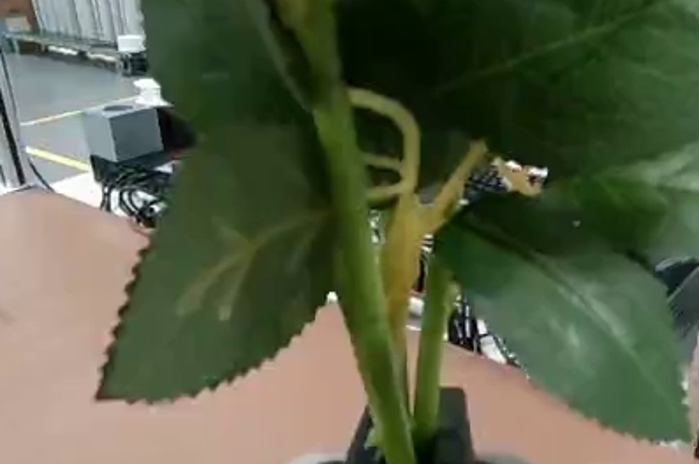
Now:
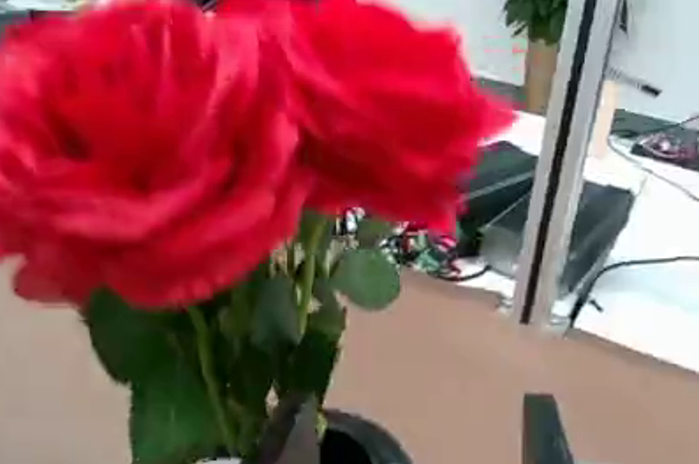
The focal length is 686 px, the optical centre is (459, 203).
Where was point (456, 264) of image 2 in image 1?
hidden
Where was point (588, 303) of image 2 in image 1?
out of view
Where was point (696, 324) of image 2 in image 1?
out of view
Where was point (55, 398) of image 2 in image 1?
out of view
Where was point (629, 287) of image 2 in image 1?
out of view
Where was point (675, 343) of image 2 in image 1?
out of view
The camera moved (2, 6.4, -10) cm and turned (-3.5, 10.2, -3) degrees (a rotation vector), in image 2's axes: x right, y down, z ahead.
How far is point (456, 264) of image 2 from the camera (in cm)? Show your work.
Match in image 1: hidden, so can't triangulate
Depth ≈ 83.7 cm
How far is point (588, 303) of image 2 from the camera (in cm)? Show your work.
Match in image 1: out of view, so can't triangulate
Depth ≈ 78.8 cm
